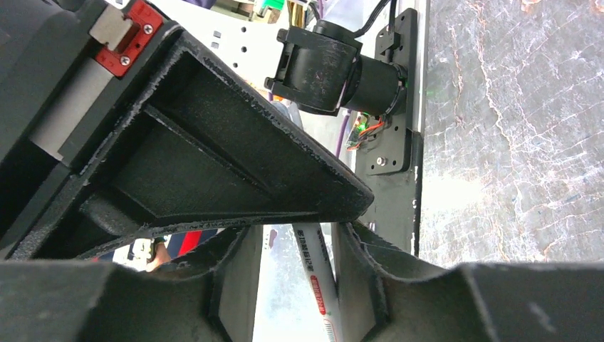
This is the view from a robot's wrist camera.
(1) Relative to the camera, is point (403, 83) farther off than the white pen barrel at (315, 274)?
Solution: Yes
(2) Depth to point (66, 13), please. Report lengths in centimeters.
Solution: Roughly 7.4 cm.
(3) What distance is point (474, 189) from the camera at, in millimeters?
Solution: 256 mm, roughly.
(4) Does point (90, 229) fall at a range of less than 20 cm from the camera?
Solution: Yes
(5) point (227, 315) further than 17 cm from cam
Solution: No
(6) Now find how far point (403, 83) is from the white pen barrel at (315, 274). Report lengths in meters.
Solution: 0.290 m or so.
